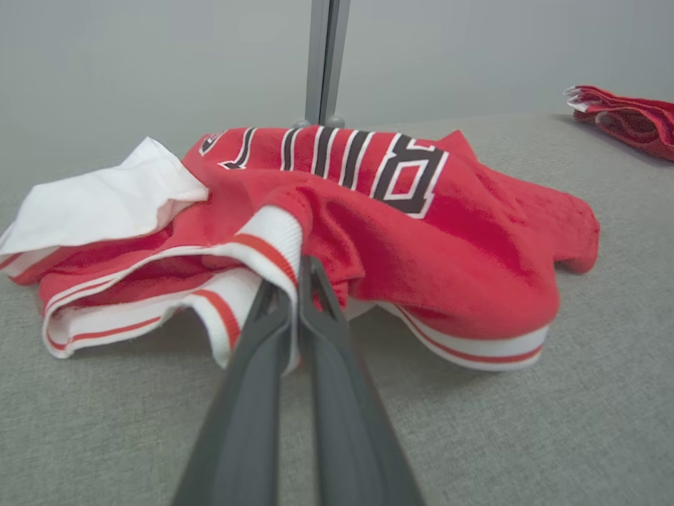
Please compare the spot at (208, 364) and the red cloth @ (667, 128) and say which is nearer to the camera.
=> The spot at (208, 364).
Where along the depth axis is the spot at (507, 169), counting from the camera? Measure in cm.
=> 34.7 centimetres.
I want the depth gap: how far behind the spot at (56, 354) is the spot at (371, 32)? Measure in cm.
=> 41.7 centimetres.
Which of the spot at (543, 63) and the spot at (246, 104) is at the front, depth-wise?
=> The spot at (246, 104).
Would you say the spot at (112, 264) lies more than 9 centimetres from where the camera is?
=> Yes.
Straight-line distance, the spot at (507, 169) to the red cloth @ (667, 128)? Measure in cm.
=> 18.0 centimetres.
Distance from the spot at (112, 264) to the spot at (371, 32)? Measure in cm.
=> 57.9 centimetres.
